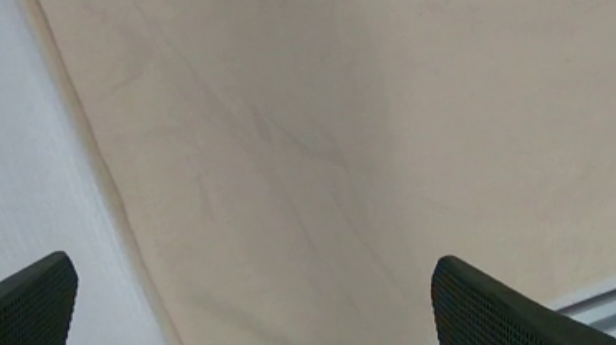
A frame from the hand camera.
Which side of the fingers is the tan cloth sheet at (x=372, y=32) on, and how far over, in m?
right: 0.058
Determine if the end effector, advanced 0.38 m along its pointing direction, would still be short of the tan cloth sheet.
No.
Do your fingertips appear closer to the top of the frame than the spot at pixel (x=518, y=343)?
Yes.
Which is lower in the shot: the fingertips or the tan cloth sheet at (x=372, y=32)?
The fingertips.
